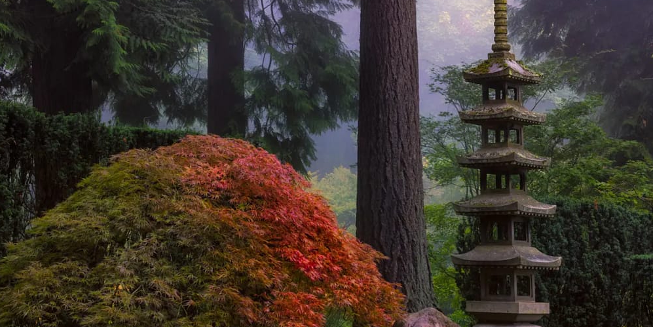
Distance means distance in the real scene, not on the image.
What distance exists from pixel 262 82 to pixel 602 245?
6.91 meters

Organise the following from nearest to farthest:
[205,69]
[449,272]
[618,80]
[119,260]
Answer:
[119,260]
[449,272]
[618,80]
[205,69]

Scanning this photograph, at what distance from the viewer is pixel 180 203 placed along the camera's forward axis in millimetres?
5409

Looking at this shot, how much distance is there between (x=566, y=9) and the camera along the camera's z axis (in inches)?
751

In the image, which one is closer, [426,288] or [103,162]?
[103,162]

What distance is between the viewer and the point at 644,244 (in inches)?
406

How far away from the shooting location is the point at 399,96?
923cm

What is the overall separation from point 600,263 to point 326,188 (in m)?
23.5

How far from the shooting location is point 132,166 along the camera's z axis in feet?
19.1

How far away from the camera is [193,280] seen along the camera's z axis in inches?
206

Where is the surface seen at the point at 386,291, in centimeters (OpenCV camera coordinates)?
(49, 106, 626)

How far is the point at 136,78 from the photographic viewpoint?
1096cm

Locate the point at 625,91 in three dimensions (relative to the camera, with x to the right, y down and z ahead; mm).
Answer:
(6964, -1676, 17704)

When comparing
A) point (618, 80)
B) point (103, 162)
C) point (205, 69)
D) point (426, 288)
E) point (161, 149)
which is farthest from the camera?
point (205, 69)

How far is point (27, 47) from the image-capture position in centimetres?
997

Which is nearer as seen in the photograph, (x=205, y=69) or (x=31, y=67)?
(x=31, y=67)

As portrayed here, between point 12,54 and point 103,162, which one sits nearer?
point 103,162

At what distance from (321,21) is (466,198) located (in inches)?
176

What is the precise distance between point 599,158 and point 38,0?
31.8 ft

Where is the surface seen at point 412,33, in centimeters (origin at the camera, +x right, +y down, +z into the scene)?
(108, -162, 948)

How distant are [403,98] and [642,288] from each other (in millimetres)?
3849

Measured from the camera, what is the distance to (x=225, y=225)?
211 inches

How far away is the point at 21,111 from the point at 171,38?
4725mm
